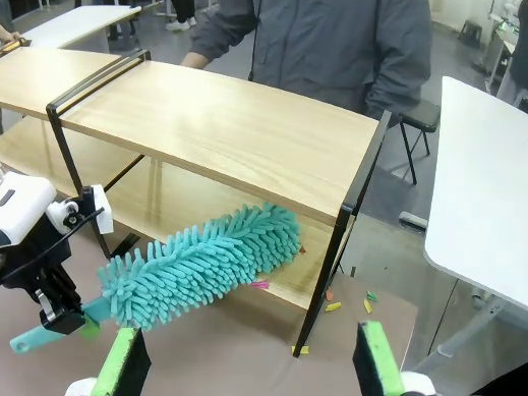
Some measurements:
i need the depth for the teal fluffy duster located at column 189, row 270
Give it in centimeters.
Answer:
45.1 cm
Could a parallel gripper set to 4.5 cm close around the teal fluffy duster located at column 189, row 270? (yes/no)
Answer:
no
